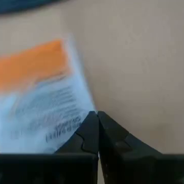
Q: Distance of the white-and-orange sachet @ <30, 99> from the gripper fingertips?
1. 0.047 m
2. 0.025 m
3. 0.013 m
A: 1.
